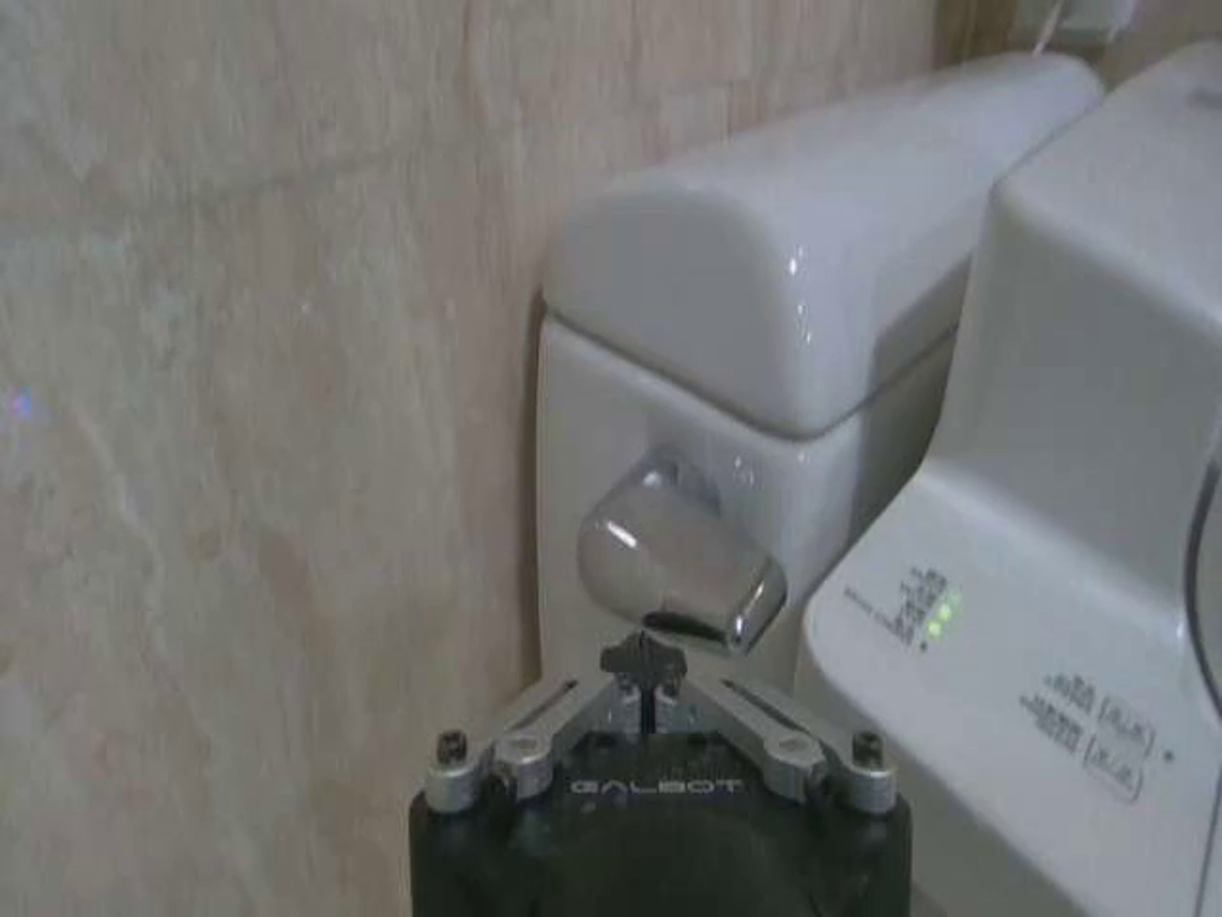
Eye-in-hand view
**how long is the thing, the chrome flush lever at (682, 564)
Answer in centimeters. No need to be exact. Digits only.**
7

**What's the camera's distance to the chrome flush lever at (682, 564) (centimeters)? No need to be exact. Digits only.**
21

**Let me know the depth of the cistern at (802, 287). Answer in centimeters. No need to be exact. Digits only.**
21

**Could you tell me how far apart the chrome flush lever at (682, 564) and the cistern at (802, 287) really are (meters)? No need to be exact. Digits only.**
0.08

